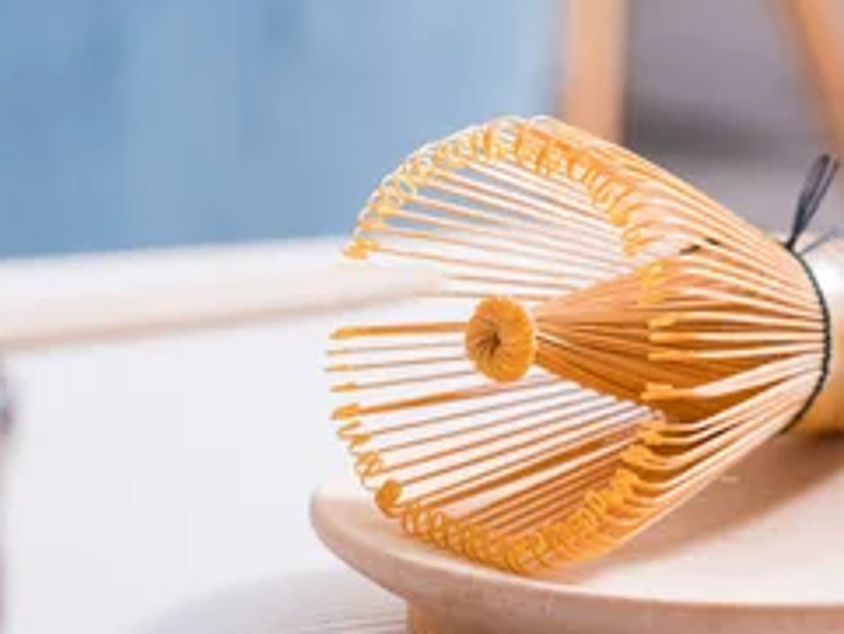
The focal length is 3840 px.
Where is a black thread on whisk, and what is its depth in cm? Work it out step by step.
Location: (800, 253)
Edges: (807, 415), (817, 155)
Size in pixels = sqrt((817 - 807)^2 + (415 - 155)^2) = 260 px
Physical size: about 4.1 cm
Distance = focal length * physical size / size in pixels = 3840 * 4.1 / 260 = 60.6 cm
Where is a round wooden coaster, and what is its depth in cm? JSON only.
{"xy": [768, 579], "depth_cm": 55.0}
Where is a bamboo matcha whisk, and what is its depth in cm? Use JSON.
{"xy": [611, 345], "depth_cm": 57.6}
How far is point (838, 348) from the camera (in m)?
0.578
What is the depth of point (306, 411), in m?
0.697
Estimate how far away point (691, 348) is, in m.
0.571
